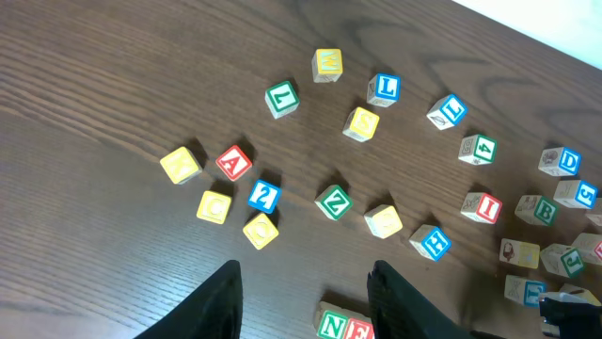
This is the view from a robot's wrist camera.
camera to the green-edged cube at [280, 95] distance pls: 35.0 centimetres
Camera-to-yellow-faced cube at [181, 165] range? 32.6 centimetres
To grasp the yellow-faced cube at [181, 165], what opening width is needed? 3.2 centimetres
